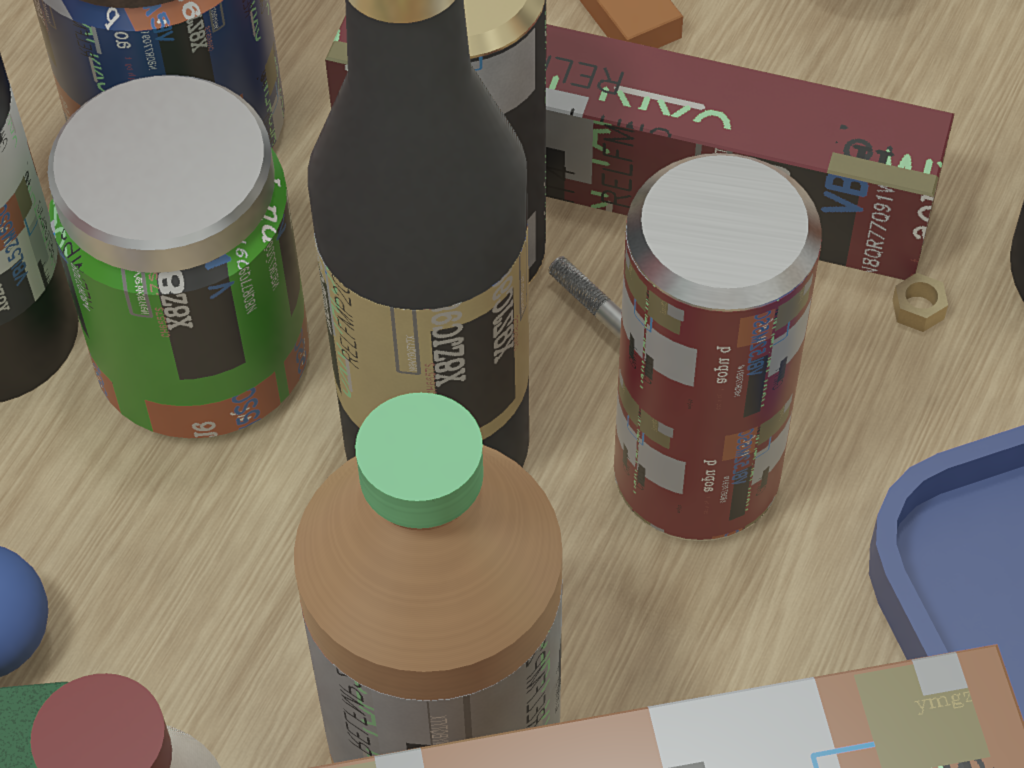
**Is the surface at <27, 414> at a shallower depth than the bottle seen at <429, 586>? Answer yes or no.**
No

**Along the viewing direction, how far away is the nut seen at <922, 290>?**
Approx. 29.8 inches

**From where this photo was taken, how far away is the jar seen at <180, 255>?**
Approx. 25.6 inches

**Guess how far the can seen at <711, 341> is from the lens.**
Approx. 24.1 inches

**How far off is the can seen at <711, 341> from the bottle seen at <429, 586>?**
Approx. 4.5 inches

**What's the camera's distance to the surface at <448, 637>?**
Approx. 21.8 inches

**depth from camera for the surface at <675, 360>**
Approx. 24.6 inches

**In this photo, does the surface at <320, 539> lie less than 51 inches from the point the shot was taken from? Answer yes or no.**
Yes

